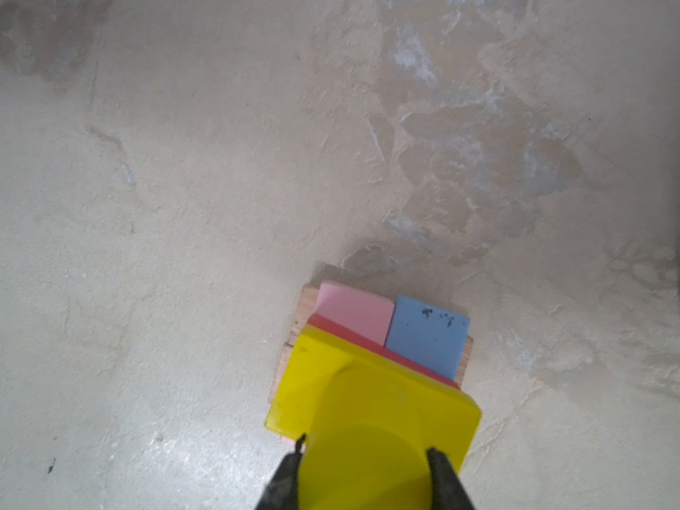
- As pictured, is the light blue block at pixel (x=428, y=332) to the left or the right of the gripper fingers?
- Right
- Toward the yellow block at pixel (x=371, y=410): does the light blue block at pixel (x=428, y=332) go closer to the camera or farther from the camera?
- Closer
